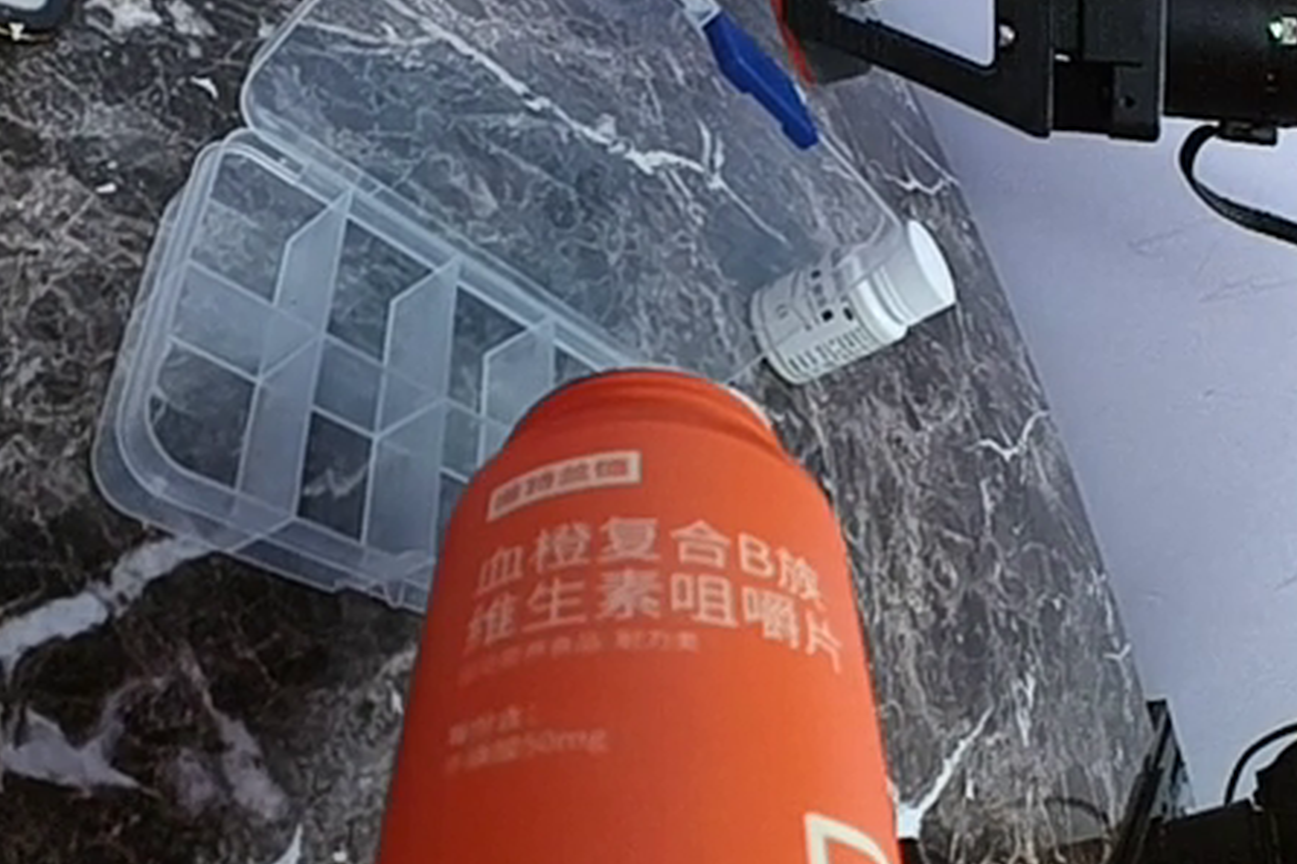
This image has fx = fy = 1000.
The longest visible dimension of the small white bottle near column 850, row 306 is 6.2 cm.
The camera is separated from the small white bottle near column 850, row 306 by 29.0 cm.
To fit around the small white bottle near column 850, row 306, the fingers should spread 3.2 cm.
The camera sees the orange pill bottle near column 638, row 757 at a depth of 7.5 cm.
